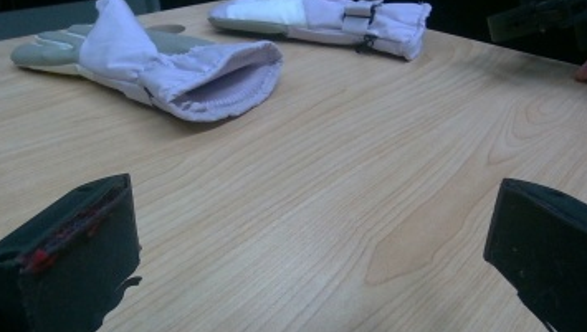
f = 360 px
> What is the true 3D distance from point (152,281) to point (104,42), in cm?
21.8
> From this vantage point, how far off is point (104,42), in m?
0.280
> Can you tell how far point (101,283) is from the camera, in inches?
2.7
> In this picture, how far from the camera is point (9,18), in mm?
1288
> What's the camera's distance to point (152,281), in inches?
5.8
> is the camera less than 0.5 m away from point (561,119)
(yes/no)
yes
